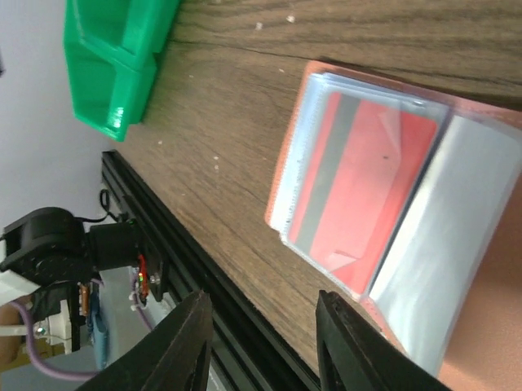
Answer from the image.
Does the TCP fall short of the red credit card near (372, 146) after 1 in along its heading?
yes

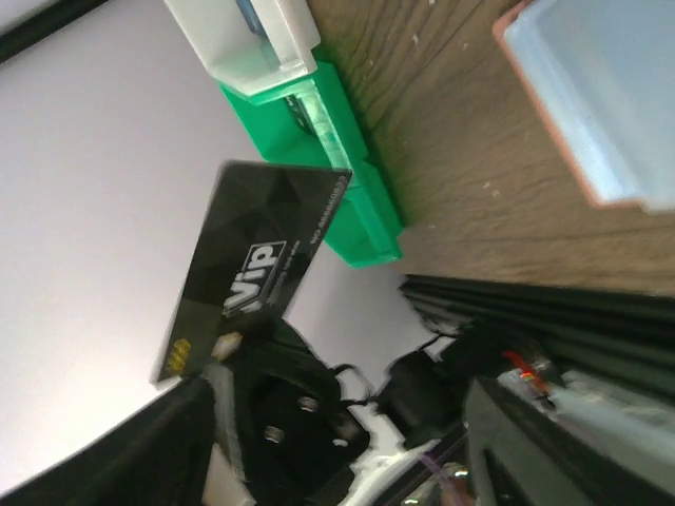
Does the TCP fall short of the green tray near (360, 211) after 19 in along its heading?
no

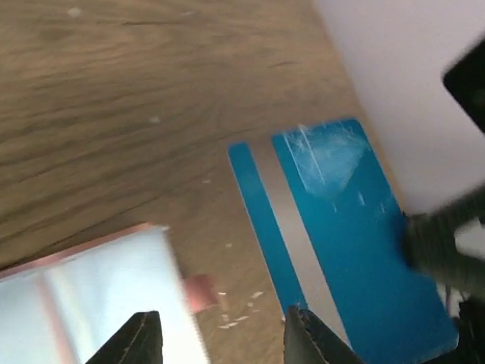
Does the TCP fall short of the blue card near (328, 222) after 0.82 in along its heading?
yes

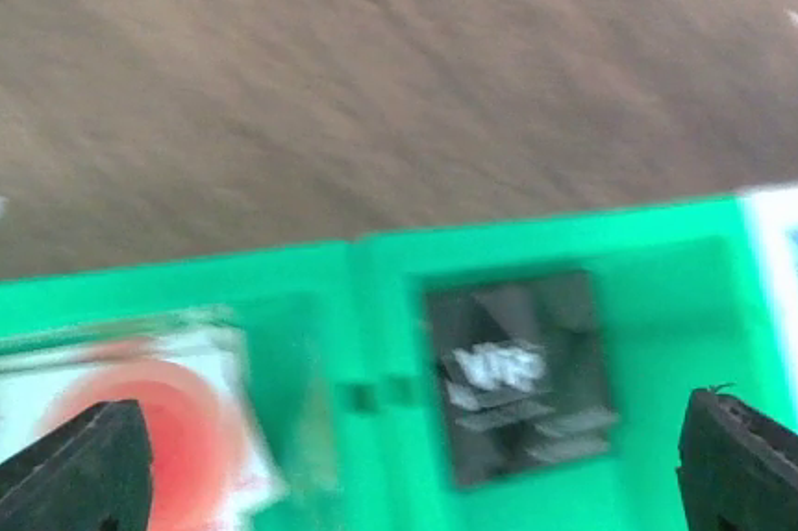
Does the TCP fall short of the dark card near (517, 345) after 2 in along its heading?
yes

